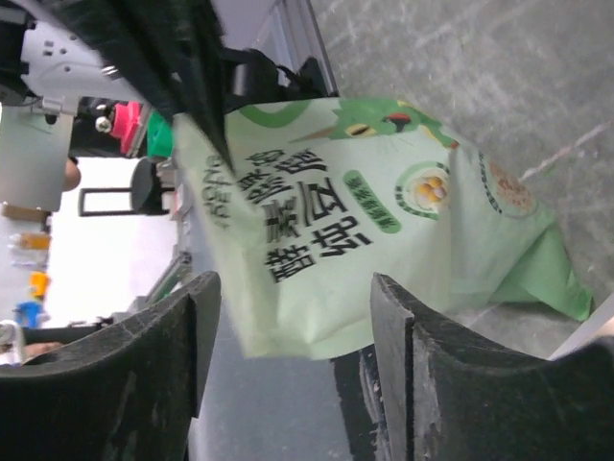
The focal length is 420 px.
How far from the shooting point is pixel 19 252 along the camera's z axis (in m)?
2.597

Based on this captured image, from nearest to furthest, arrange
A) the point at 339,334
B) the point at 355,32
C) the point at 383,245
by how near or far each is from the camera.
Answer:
1. the point at 339,334
2. the point at 383,245
3. the point at 355,32

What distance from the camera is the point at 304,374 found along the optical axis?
0.512m

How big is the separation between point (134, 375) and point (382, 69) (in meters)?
0.469

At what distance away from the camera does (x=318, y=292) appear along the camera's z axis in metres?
0.188

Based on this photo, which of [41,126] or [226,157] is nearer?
[226,157]

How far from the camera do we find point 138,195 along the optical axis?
2171 mm

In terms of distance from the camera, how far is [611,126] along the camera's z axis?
10.89 inches

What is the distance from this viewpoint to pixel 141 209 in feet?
7.182

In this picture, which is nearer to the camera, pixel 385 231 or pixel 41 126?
pixel 385 231

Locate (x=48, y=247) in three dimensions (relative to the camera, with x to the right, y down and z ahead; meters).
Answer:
(-1.657, 0.107, 2.670)

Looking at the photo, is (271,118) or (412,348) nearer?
(412,348)

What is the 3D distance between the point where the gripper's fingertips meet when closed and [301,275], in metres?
0.046

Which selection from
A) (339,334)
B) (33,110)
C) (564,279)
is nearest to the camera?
(339,334)

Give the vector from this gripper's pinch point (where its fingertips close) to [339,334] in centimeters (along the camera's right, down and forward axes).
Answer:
(1.8, 2.7, 3.2)

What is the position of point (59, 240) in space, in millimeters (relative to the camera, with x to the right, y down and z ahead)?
(-1538, 62, 2594)

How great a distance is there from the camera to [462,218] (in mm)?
237

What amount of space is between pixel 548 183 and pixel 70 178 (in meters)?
1.142

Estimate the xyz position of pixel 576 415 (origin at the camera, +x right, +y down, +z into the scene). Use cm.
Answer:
(2.4, 1.6, 3.6)

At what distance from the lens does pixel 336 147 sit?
0.256m

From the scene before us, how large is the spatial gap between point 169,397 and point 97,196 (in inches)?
97.91

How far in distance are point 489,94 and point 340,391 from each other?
333mm

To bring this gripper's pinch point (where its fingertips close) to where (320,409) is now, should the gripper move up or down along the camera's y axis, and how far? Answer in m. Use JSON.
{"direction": "down", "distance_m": 0.187}

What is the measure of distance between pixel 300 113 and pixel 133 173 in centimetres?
212.8

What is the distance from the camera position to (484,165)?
9.69 inches

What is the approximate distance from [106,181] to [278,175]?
2445mm

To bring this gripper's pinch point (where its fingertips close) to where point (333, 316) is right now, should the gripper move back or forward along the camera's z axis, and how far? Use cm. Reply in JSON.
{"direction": "forward", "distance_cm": 3.2}
